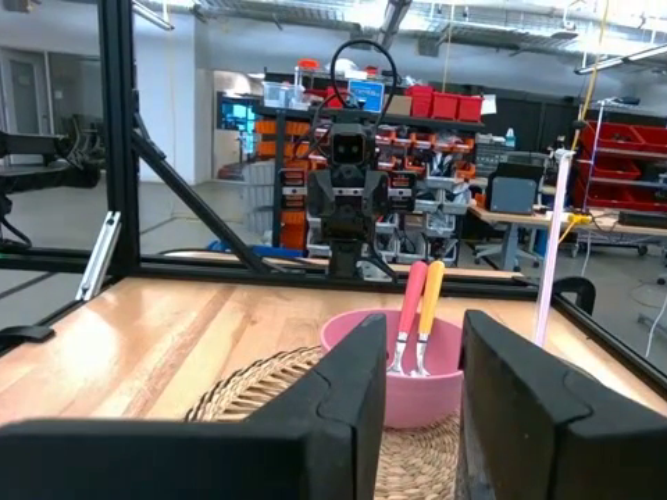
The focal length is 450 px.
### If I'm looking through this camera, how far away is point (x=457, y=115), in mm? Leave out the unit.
2241

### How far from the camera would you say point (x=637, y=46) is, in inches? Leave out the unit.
178.2

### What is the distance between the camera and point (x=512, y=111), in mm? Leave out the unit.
4450

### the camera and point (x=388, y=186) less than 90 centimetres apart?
yes

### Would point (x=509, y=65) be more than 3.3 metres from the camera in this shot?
yes

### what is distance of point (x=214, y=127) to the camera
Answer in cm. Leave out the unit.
539.3

